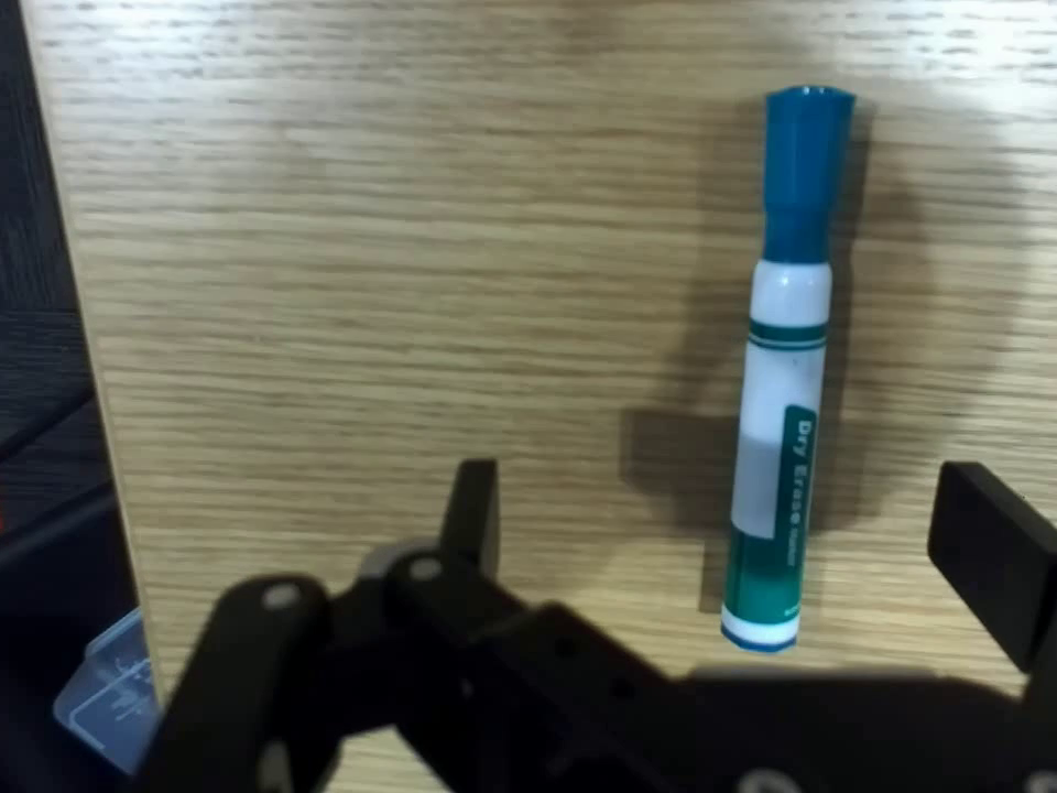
Whats the length of the marker
[m] No need to be exact.
0.13 m
Please tell me the depth of the marker as seen from the camera. [m] No need to be exact.
0.16 m
is the marker thinner than 0.04 m across
Yes
